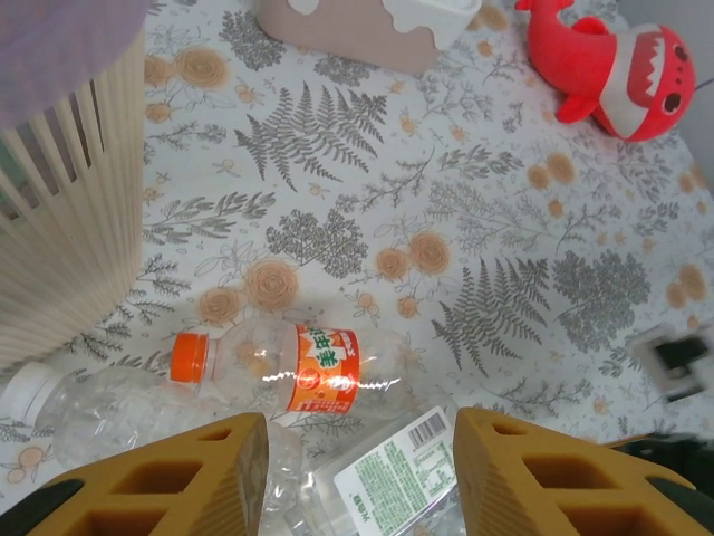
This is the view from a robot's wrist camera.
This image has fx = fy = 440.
Q: If the image were mirrored left-to-right, which side would the orange-label bottle @ (302, 370) be on relative to the white-cap bottle @ (28, 391), left or right?
A: left
Q: Assuming the lens faces north, is the white-cap bottle @ (28, 391) east or west of the orange-label bottle @ (302, 370)?
A: west
